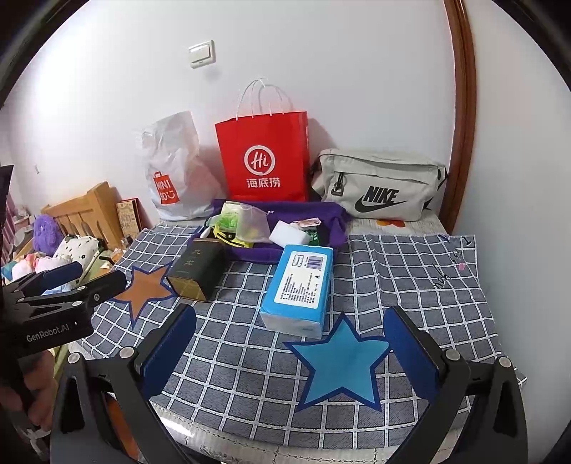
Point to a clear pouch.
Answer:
(252, 223)

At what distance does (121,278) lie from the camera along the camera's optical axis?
0.448ft

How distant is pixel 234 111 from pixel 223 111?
0.037 meters

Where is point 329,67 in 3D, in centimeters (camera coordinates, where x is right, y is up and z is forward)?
(11.0, 49.0, 46.5)

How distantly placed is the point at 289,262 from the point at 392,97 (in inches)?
21.73

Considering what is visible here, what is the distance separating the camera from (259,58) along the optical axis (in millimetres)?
468

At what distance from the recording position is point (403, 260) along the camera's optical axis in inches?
17.15

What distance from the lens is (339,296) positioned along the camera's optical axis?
377mm

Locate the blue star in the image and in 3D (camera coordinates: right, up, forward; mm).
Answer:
(341, 362), at (73, -171, 275)

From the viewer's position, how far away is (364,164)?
1.685 ft

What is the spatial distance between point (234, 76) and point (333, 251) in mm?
582

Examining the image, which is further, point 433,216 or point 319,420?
point 433,216

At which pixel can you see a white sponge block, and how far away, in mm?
[289, 233], 464 mm

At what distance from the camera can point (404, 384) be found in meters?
0.230

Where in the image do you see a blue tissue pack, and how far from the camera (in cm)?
(298, 286), 33.2 cm

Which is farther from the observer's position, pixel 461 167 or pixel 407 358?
pixel 461 167

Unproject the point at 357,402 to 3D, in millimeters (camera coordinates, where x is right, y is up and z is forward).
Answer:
(88, -208, 223)

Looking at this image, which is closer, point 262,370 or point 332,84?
point 262,370

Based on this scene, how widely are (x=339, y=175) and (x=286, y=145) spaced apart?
0.516 feet

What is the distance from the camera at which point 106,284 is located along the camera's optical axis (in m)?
0.118

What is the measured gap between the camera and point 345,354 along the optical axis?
285 millimetres
